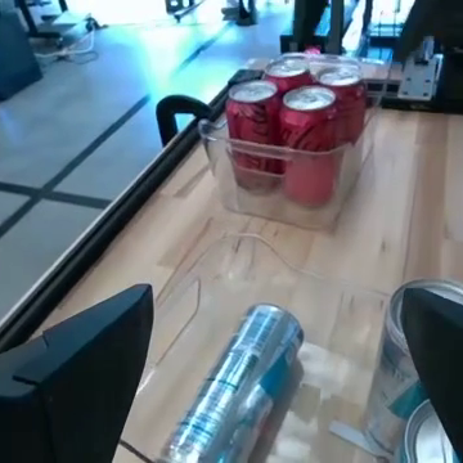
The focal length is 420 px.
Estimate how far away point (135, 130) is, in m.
2.567
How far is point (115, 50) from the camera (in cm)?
374.3
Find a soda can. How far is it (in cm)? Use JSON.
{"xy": [338, 77], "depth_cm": 47.4}
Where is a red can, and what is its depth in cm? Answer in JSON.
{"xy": [308, 111], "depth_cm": 42.9}
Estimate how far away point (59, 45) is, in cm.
394.0
